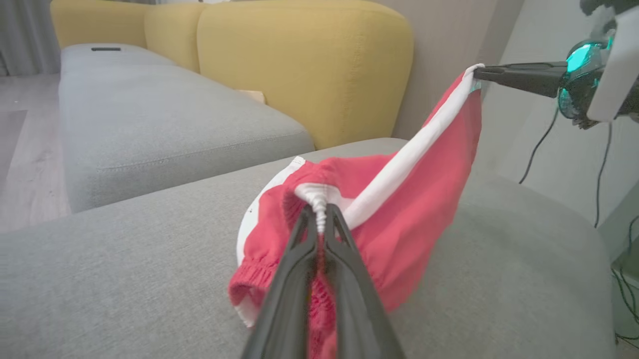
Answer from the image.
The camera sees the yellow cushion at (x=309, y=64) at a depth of 72.0 cm.
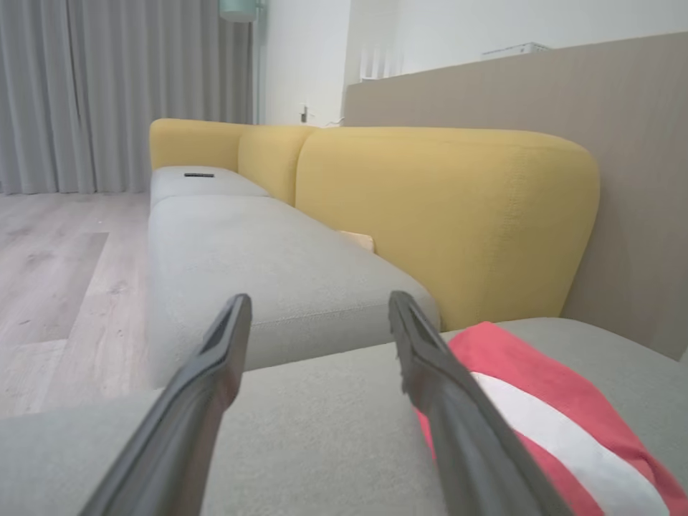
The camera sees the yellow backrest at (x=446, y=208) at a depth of 80.1 cm.
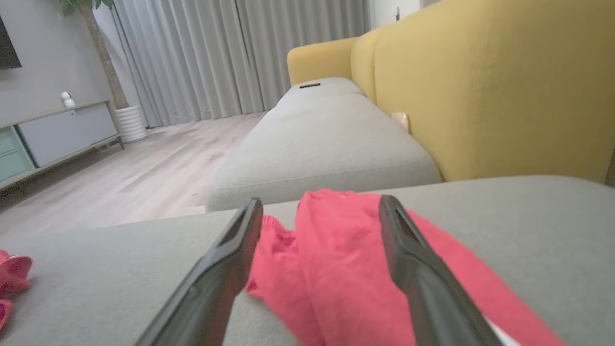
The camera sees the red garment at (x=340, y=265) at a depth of 19.3 cm.
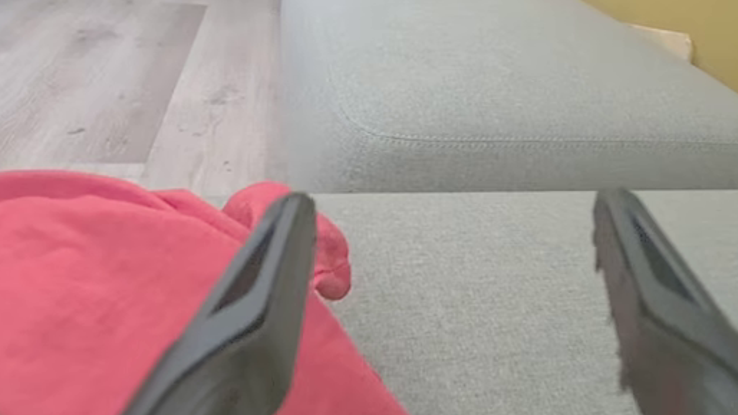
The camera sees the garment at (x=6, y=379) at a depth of 20.9 cm.
